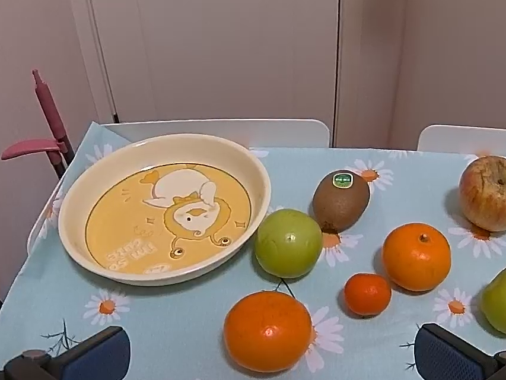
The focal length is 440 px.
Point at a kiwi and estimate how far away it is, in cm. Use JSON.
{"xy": [341, 196], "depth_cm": 38.9}
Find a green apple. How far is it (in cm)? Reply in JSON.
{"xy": [289, 242], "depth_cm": 33.8}
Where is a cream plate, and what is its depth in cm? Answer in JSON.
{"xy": [166, 207], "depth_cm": 42.5}
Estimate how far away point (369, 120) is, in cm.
143.8
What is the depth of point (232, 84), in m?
1.364
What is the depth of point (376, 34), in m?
1.214
